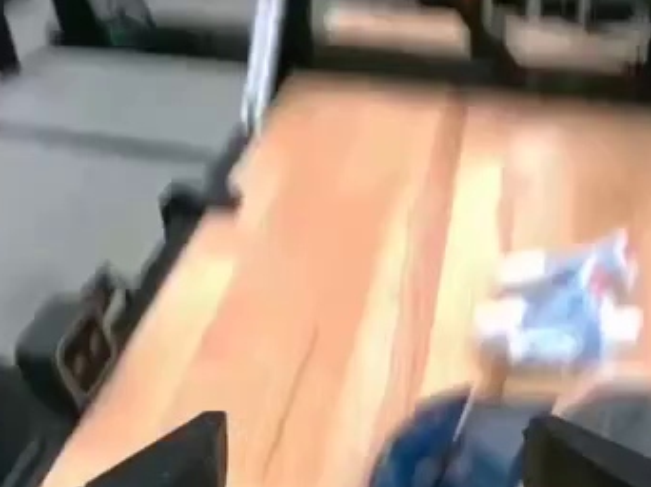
Horizontally, the packets at (450, 482) is offset from the gripper to the right.
Only counting the approach direction, the packets at (450, 482) is forward of the fingertip plane by 6 inches.
